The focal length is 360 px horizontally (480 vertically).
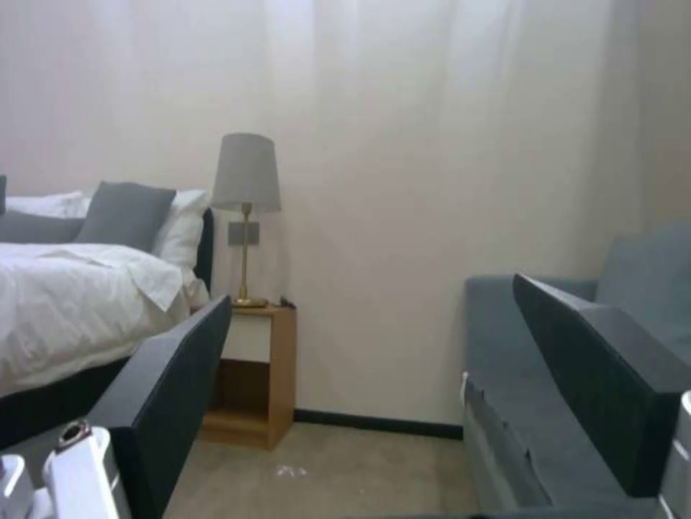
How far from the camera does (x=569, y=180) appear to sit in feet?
5.364

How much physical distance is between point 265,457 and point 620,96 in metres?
1.975

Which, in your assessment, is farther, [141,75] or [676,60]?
[141,75]

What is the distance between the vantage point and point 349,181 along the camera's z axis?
1820 millimetres

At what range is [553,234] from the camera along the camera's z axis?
1.640 metres

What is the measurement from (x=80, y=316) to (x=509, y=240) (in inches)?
67.02

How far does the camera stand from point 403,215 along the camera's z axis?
1770 mm

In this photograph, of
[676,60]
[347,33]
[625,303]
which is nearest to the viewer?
[625,303]

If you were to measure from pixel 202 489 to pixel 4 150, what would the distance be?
7.081ft

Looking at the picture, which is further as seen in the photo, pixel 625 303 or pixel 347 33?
pixel 347 33

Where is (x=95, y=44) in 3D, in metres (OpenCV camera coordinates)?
(-1.459, -0.925, 2.050)

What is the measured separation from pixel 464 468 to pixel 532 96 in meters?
1.299

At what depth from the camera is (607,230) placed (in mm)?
1599

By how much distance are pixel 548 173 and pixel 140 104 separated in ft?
7.169

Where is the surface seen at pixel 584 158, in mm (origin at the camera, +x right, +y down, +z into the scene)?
(1111, -335, 1626)

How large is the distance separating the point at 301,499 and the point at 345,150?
121.5cm

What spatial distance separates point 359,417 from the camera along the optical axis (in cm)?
176.6

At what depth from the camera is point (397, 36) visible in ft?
5.821

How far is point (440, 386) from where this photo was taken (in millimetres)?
1704

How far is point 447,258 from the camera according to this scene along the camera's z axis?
172.4 cm

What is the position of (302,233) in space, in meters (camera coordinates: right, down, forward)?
(-0.221, -0.084, 1.856)

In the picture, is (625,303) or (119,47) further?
(119,47)

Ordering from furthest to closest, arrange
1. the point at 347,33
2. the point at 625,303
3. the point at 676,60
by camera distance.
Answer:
1. the point at 347,33
2. the point at 676,60
3. the point at 625,303
